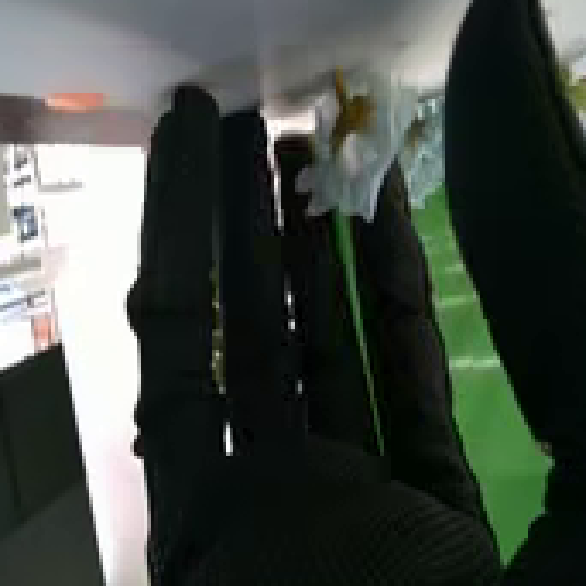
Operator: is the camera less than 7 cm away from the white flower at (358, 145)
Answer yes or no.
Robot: No.
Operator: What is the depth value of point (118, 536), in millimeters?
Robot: 3280
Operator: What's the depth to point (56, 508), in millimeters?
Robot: 710
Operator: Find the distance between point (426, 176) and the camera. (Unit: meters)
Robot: 0.205
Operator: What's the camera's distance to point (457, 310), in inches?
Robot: 50.8
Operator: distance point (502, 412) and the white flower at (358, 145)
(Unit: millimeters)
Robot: 1362
